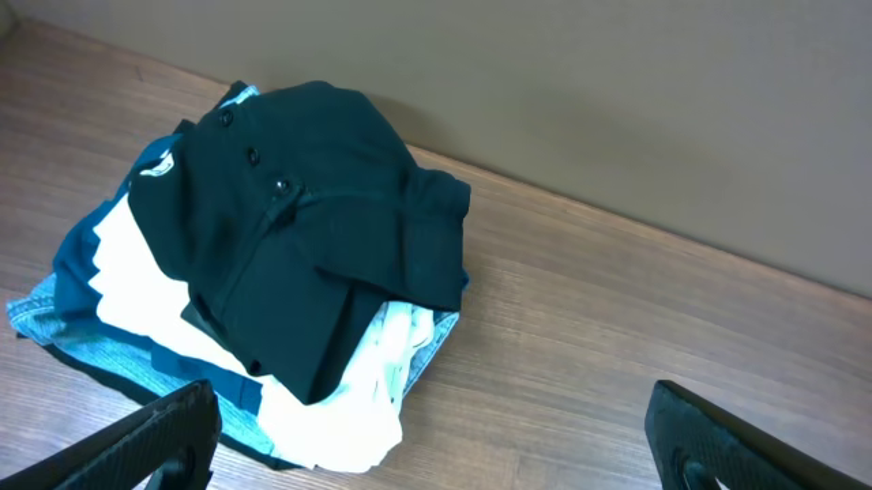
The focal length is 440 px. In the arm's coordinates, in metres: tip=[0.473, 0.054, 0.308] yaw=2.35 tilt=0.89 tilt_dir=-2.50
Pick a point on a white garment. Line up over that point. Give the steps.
White garment: pixel (349, 402)
Going straight down, the gripper lands at: (377, 430)
Error right in the picture: about -0.019 m
Error up in the picture: about 0.016 m
Picture right, in the arm's axes = (cos(yaw), sin(yaw)) = (cos(2.35), sin(2.35)) = (-0.703, 0.711)
Picture up, in the arm's axes = (-sin(yaw), cos(yaw)) = (-0.711, -0.703)
Move = error right * picture right + error up * picture up = -0.019 * (-0.703, 0.711) + 0.016 * (-0.711, -0.703) = (0.002, -0.025) m
Target = tip + move = (0.473, 0.054) + (0.002, -0.025) = (0.475, 0.029) m
Length of the move = sqrt(0.002^2 + (-0.025)^2) = 0.025 m
Lined up before moving (within 0.02 m)? 0.025 >= 0.02, so no
